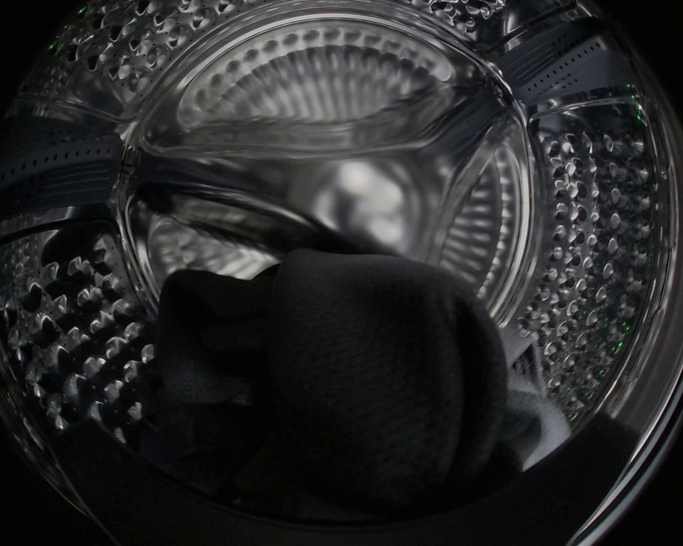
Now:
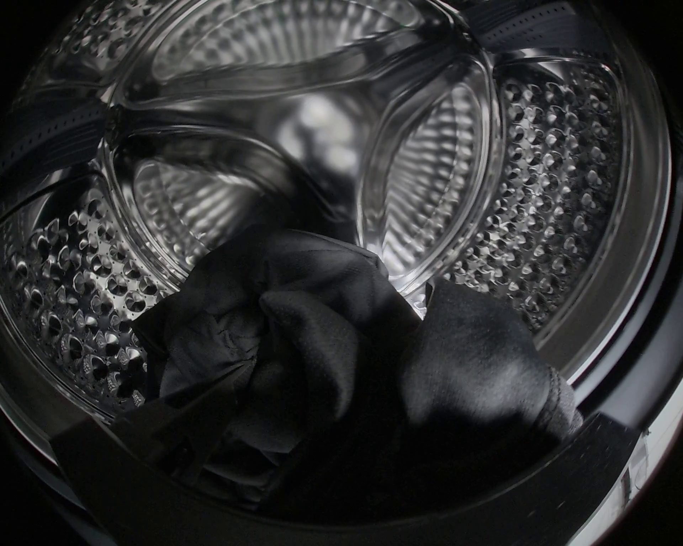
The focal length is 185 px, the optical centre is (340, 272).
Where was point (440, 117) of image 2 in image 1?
[481, 182]
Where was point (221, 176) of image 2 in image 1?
[242, 249]
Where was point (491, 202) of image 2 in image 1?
[534, 266]
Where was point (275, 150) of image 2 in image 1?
[311, 224]
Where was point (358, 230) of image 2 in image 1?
hidden
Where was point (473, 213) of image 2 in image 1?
[515, 280]
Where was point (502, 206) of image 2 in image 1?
[545, 270]
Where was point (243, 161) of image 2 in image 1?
[271, 235]
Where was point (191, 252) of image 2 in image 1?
hidden
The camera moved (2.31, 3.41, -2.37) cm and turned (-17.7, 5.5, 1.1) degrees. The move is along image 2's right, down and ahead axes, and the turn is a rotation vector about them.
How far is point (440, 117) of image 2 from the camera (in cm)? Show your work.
Same point in image 1: (481, 182)
Lens distortion: too large to triangulate
Depth by eye: about 16.9 cm
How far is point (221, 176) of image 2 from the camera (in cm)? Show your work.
Same point in image 1: (242, 249)
Lens distortion: too large to triangulate
Depth by eye: about 15.7 cm
